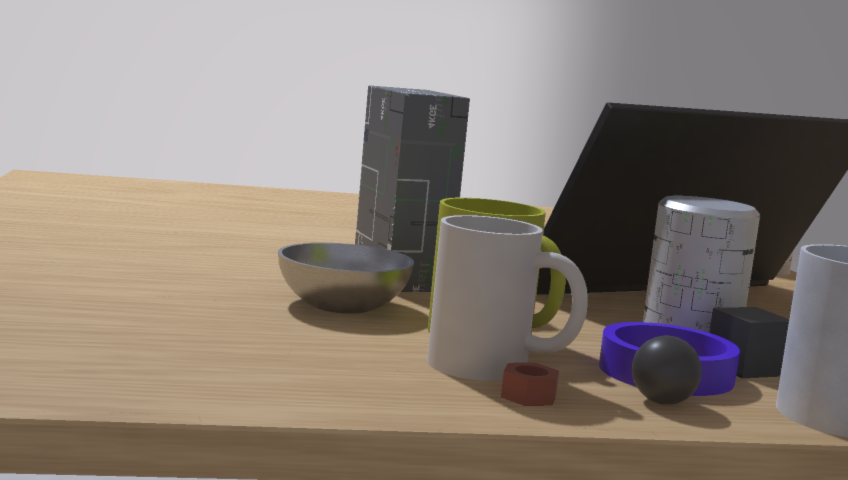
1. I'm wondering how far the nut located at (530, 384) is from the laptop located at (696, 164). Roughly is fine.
14 in
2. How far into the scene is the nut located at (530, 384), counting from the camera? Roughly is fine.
26 in
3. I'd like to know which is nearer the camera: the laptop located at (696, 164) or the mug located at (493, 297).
The mug
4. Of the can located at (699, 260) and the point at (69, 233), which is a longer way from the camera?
The point at (69, 233)
